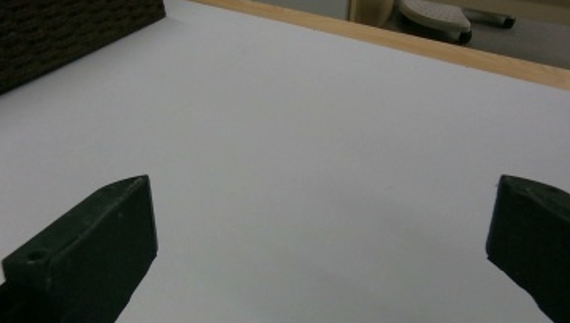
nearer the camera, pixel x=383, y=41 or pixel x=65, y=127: Pixel x=65, y=127.
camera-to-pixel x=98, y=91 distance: 37 cm.
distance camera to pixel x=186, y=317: 20 cm.
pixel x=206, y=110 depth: 34 cm.
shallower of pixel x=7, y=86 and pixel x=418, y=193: Pixel x=418, y=193.
